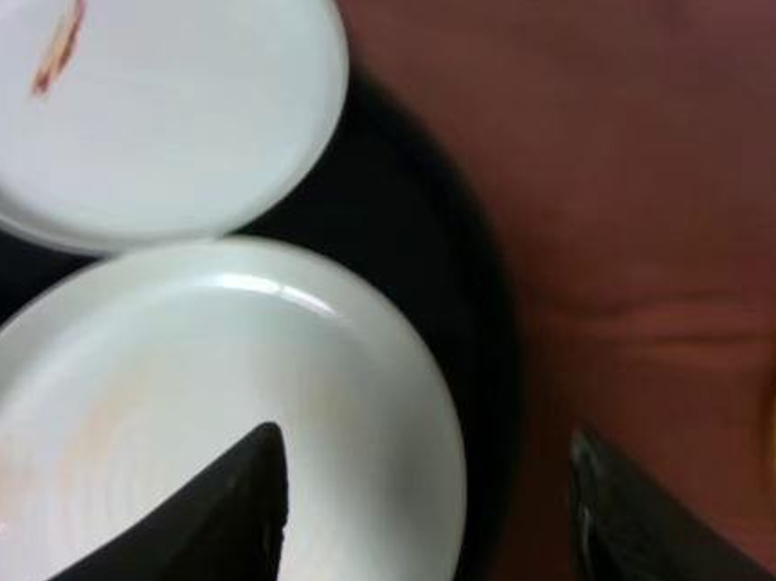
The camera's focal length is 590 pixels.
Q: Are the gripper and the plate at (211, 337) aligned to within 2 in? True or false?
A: false
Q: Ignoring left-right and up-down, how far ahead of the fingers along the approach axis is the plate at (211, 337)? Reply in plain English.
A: Moving straight along its axis, the tool tip reaches the level of the plate at (211, 337) after 5.2 in.
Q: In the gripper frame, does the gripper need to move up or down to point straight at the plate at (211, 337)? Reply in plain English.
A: For pointing at the plate at (211, 337), the required vertical shift in the end effector's frame is down.
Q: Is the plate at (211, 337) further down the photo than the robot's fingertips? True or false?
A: False.
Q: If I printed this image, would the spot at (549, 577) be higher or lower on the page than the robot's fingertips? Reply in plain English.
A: In the image, the spot at (549, 577) appears lower than the robot's fingertips.
